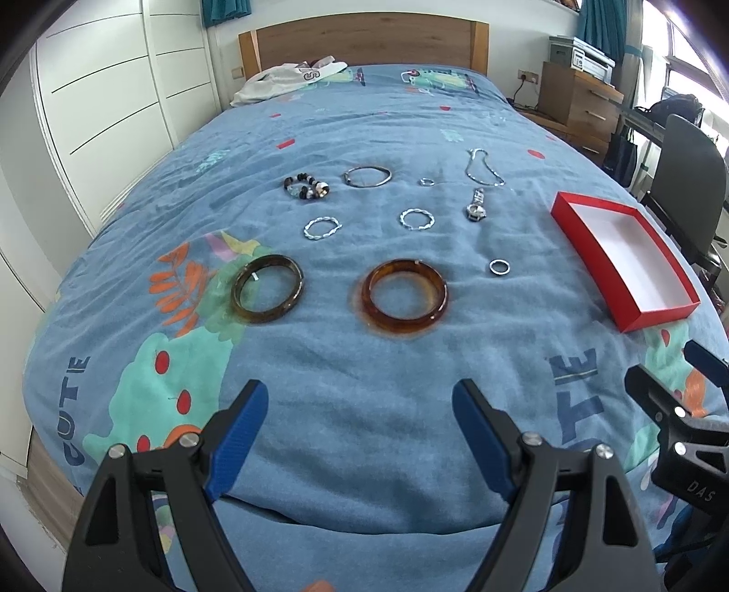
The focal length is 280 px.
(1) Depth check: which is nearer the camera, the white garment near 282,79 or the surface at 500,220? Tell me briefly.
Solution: That would be the surface at 500,220.
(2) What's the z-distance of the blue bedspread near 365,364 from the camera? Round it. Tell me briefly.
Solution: It's about 21 cm away.
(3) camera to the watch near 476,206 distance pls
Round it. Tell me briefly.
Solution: Its depth is about 31 cm.
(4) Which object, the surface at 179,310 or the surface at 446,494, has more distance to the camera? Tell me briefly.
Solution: The surface at 179,310 is farther.
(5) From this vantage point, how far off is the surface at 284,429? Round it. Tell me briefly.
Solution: Depth: 18 cm.
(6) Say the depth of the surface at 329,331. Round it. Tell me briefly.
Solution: Roughly 23 cm.
